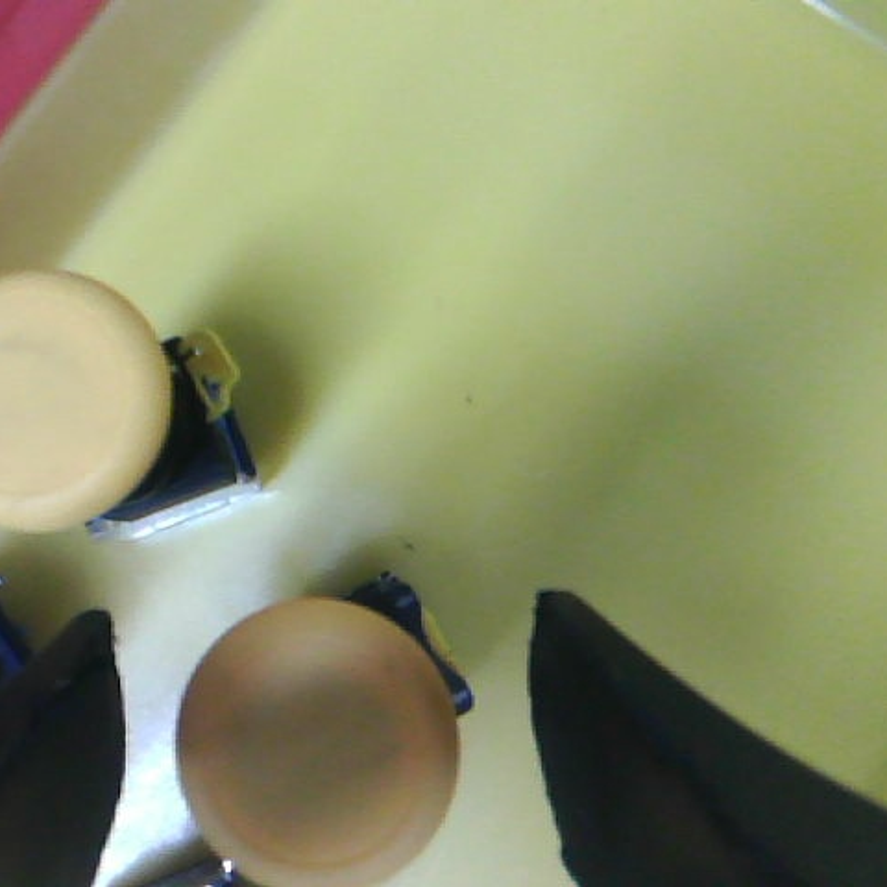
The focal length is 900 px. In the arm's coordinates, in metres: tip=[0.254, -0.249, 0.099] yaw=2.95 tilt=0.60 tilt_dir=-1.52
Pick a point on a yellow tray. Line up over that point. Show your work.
Yellow tray: at (549, 272)
Going straight down, the gripper lands at: (333, 669)
Gap right in the picture: about 0.038 m
Gap up in the picture: about 0.079 m
Picture right, in the arm's axes = (cos(yaw), sin(yaw)) = (cos(2.95), sin(2.95)) = (-0.982, 0.190)
Picture up, in the arm's axes = (-sin(yaw), cos(yaw)) = (-0.190, -0.982)
Move = gap right * picture right + gap up * picture up = 0.038 * (-0.982, 0.190) + 0.079 * (-0.190, -0.982) = (-0.052, -0.070) m
Target = tip + move = (0.254, -0.249) + (-0.052, -0.070) = (0.202, -0.319) m
Distance to move = sqrt((-0.052)^2 + (-0.070)^2) = 0.087 m
Lined up to begin with (within 0.02 m)? 0.087 >= 0.02, so no
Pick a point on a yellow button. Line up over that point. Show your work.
Yellow button: at (39, 398)
Going straight down, the gripper lands at: (333, 669)
Gap right in the picture: about -0.040 m
Gap up in the picture: about 0.037 m
Picture right, in the arm's axes = (cos(yaw), sin(yaw)) = (cos(2.95), sin(2.95)) = (-0.982, 0.190)
Picture up, in the arm's axes = (-sin(yaw), cos(yaw)) = (-0.190, -0.982)
Move = gap right * picture right + gap up * picture up = -0.040 * (-0.982, 0.190) + 0.037 * (-0.190, -0.982) = (0.032, -0.044) m
Target = tip + move = (0.254, -0.249) + (0.032, -0.044) = (0.286, -0.293) m
Distance to move = sqrt(0.032^2 + (-0.044)^2) = 0.054 m
Lined up to begin with (within 0.02 m)? 0.054 >= 0.02, so no
